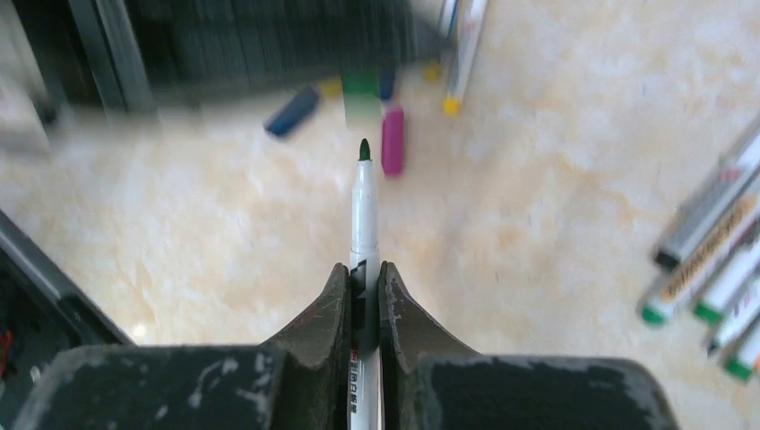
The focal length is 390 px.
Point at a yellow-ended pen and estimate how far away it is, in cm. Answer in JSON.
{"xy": [473, 20], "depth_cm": 22.6}
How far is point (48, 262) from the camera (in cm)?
33.3
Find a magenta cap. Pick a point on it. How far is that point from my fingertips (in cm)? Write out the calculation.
Where the fingertips would meet: at (369, 271), depth ≈ 14.9 cm
Magenta cap: at (394, 114), depth ≈ 23.5 cm
Forward = object depth − fingertip depth = 23.5 − 14.9 = 8.6 cm
Right of the fingertips ≈ 1.3 cm
Down from the fingertips ≈ -8.3 cm
Straight-line distance = √(forward² + right² + down²) = √(8.6² + 1.3² + (-8.3)²) = 12.0 cm
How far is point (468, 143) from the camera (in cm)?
22.9
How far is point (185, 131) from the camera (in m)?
0.300
